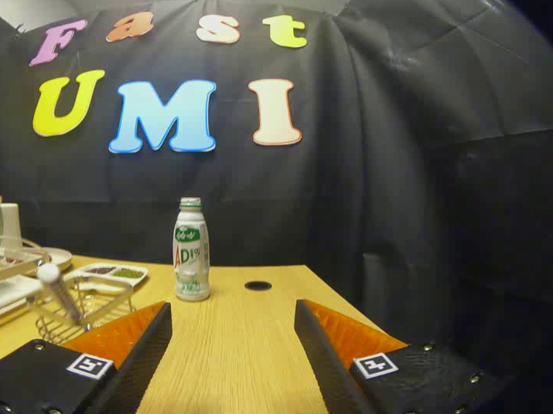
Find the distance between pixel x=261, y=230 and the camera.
About 30.0 in

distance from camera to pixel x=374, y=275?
About 26.6 in

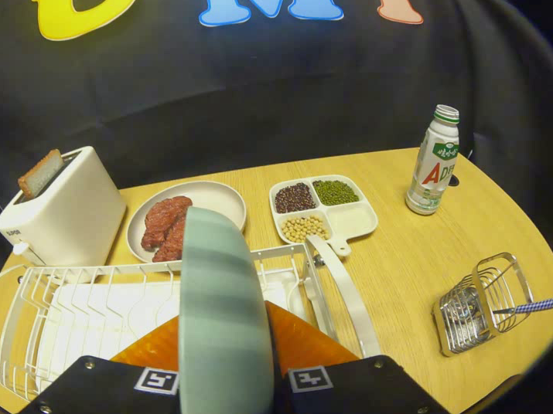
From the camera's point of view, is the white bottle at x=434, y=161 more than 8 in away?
Yes

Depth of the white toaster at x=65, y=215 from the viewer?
About 9.6 in

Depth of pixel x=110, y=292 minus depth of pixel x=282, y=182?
About -6.6 in

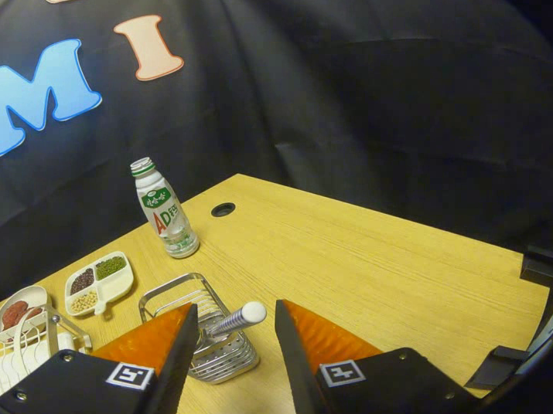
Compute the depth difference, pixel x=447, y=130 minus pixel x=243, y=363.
About 9.5 in

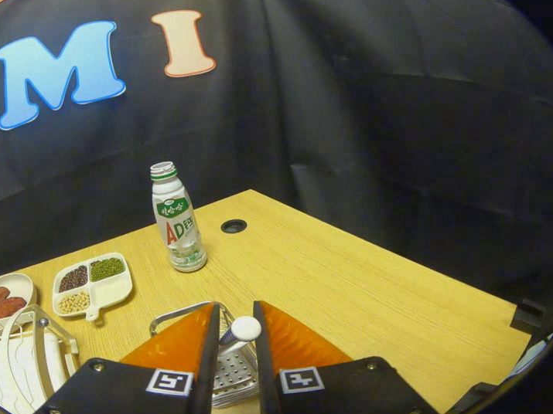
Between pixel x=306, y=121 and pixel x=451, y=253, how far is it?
About 23.6 in

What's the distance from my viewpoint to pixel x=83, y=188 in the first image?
About 25.0 in

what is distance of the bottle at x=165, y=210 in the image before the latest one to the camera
About 13.1 in

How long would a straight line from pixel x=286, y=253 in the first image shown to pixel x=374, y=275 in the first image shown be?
About 11.0 in

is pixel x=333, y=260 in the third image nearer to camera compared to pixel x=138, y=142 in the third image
Yes

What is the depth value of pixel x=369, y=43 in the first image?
About 28.8 in

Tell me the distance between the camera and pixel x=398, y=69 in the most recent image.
About 17.7 in

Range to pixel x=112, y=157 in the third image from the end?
About 20.8 in

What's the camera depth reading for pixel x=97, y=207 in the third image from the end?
About 12.8 in

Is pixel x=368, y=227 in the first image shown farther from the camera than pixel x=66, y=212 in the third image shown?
Yes

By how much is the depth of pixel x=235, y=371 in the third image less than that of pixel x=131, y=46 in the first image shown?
20.1 in

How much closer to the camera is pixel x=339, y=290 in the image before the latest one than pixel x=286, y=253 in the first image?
19.8 in

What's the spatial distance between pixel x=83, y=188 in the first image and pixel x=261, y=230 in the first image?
About 23.5 in

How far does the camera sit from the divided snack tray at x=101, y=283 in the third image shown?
About 12.9 in

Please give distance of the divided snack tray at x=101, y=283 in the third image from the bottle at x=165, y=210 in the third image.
About 7.5 in

